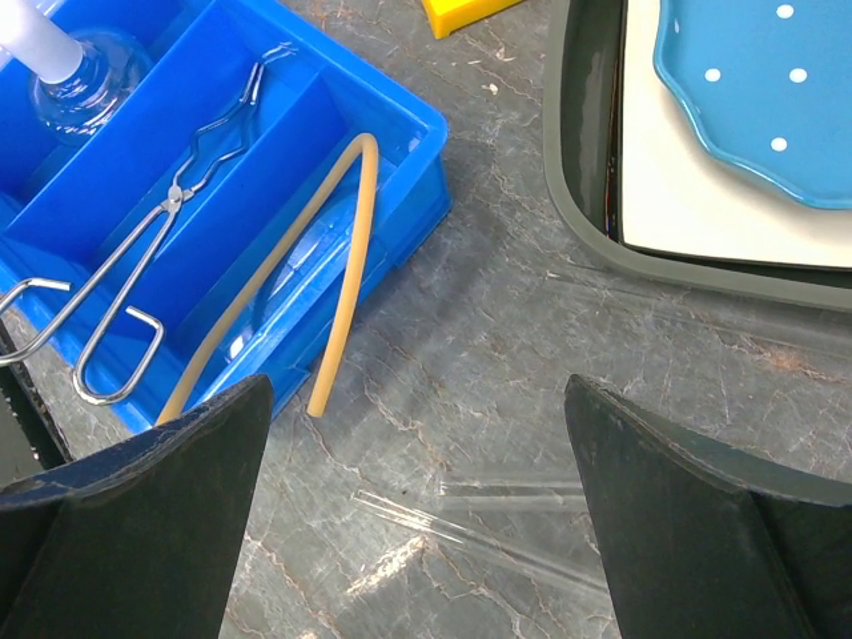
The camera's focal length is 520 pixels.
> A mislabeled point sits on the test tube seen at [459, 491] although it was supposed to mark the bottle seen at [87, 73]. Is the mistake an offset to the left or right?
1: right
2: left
1
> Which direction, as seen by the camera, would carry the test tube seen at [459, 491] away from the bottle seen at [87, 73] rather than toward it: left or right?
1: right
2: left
1
